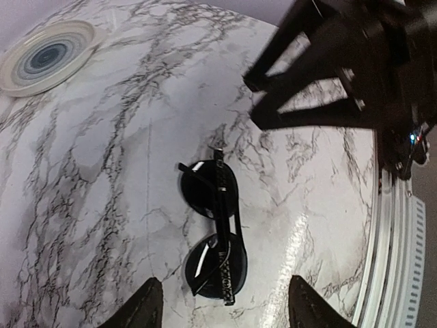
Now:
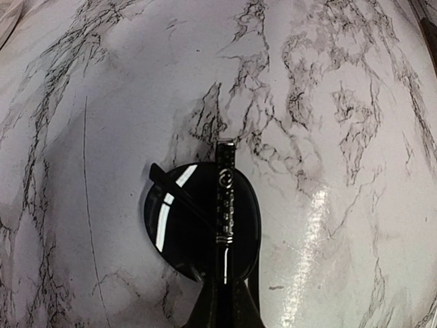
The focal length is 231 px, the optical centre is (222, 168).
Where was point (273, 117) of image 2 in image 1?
[251, 143]
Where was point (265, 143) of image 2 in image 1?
[245, 155]
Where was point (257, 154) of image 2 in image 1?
[240, 160]
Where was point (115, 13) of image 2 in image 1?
[167, 70]
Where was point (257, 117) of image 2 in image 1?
[242, 142]
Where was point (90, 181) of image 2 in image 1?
[151, 161]
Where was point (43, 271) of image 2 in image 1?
[109, 206]
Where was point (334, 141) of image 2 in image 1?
[283, 159]
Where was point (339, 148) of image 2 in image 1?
[286, 163]
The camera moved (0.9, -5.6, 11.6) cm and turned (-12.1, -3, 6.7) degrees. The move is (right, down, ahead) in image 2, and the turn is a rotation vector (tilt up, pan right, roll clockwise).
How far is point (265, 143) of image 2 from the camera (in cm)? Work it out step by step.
Match in image 1: (245, 155)
Lens distortion: small
Without the rotation = (245, 155) rotated by (12.1, 3, -6.7) degrees = (254, 101)
Shift in y = 101 − 143 = -42 px
Pixels from centre = 101 − 168 = -67 px
Depth = (focal length × move down − pixels from centre × move ahead) / shift = (231 × (-5.6) − (-67) × 11.6) / (-42) = (-1293.6 − (-777.2)) / (-42) = -516.4 / (-42) = 12.3 cm
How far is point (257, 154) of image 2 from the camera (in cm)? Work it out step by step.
Match in image 1: (240, 160)
Lens distortion: small
Without the rotation = (240, 160) rotated by (12.1, 3, -6.7) degrees = (249, 107)
Shift in y = 107 − 154 = -47 px
Pixels from centre = 107 − 168 = -61 px
Depth = (focal length × move down − pixels from centre × move ahead) / shift = (231 × (-5.6) − (-61) × 11.6) / (-47) = (-1293.6 − (-707.6)) / (-47) = -586 / (-47) = 12.5 cm
